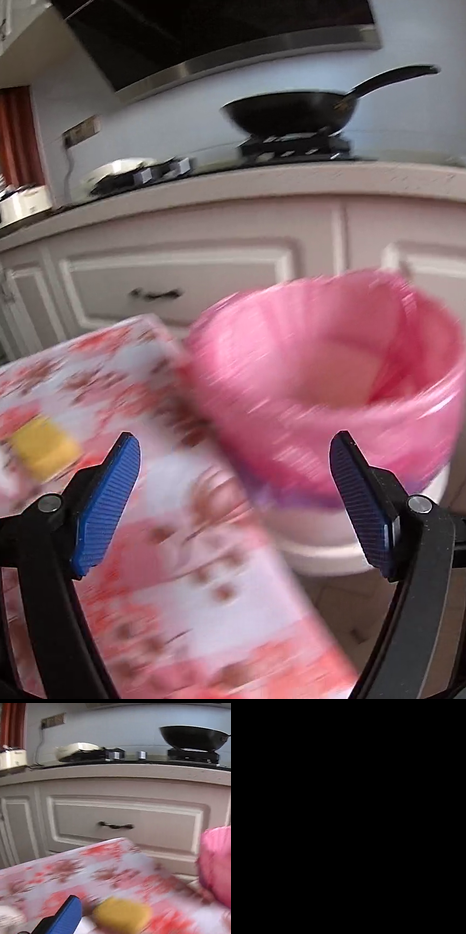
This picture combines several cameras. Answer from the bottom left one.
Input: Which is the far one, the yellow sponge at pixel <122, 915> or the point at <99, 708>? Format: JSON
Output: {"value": "point at <99, 708>"}
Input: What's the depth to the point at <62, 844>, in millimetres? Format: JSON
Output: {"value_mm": 799}
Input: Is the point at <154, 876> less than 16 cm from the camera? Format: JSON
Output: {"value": false}
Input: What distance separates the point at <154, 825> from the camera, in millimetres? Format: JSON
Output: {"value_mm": 600}
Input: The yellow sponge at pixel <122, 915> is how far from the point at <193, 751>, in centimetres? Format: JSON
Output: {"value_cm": 66.7}
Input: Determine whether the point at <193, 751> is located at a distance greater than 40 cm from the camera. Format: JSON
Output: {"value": true}
